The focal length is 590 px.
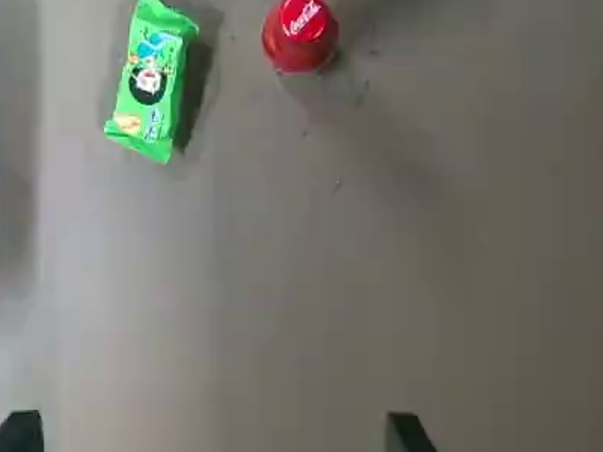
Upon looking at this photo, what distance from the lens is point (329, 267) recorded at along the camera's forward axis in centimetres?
53.3

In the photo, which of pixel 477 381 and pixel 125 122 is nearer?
pixel 125 122

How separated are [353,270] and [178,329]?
0.17 metres

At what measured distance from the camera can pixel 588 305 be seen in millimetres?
547

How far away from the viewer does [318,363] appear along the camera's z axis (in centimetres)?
55.1

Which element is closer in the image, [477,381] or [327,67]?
[327,67]

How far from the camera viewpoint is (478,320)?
54.7 cm

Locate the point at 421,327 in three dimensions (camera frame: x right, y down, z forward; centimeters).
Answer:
(10.8, 9.3, 54.7)

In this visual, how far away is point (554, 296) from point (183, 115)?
0.37 meters

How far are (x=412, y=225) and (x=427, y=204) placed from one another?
0.02 metres

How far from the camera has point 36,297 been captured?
532 mm

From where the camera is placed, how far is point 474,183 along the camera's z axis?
1.714 feet

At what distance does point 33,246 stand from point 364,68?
1.111 feet

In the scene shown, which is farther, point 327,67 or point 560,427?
point 560,427

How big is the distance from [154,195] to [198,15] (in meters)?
0.16

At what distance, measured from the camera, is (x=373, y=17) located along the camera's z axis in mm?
492

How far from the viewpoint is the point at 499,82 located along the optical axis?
506 mm

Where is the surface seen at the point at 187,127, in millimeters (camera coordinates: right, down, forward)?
(-100, -87, 506)

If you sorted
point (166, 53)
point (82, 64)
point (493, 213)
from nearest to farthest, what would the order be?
point (166, 53), point (82, 64), point (493, 213)

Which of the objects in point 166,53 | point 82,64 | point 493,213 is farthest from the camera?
point 493,213

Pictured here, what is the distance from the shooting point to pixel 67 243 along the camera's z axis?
0.52 m

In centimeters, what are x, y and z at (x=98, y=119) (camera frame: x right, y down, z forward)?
(-18.0, -9.5, 50.3)

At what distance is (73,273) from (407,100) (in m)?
0.34
